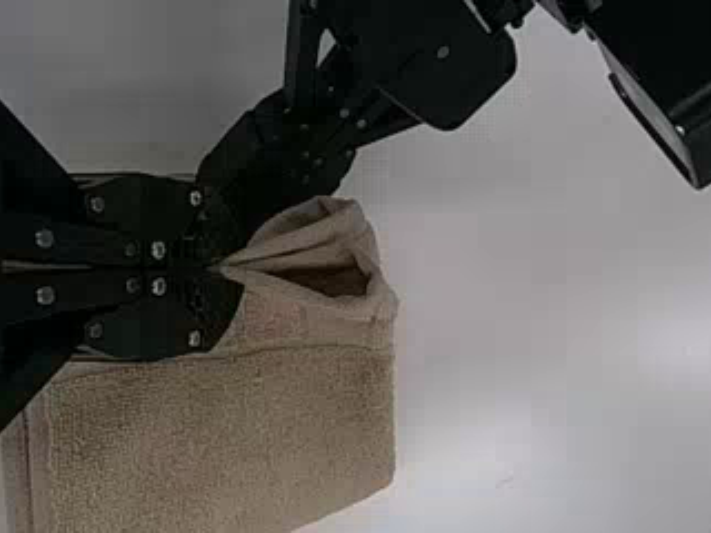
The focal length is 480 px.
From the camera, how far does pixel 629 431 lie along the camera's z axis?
1.454ft

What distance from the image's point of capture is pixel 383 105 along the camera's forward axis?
21.0cm

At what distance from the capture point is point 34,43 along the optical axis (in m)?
0.233

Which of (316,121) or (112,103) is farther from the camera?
(112,103)

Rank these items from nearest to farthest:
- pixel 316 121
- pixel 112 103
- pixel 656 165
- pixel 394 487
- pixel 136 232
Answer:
1. pixel 136 232
2. pixel 316 121
3. pixel 112 103
4. pixel 394 487
5. pixel 656 165

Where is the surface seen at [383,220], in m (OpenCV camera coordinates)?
(0.019, -0.030, 0.315)

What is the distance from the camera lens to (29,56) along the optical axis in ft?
0.765

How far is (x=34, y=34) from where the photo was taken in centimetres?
23.3

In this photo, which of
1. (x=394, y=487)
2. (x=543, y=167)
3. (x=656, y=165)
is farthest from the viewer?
(x=656, y=165)

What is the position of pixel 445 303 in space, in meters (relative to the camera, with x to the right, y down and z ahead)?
(0.065, 0.026, 0.340)

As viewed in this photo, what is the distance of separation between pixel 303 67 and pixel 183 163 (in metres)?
0.099

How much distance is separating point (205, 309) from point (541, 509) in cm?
36.0

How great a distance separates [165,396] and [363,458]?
114mm

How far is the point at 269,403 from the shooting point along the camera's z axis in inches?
9.66

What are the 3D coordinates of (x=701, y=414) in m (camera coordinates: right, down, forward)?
(0.386, 0.166, 0.499)

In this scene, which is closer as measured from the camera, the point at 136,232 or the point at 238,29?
the point at 136,232

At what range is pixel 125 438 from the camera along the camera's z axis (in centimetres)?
22.4

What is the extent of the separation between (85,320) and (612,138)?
1.381 feet

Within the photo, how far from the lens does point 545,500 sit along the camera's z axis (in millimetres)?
399

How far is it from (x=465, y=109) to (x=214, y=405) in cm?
17.7

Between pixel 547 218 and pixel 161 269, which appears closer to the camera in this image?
pixel 161 269

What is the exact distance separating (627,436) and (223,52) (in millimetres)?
472

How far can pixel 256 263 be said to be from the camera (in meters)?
0.196
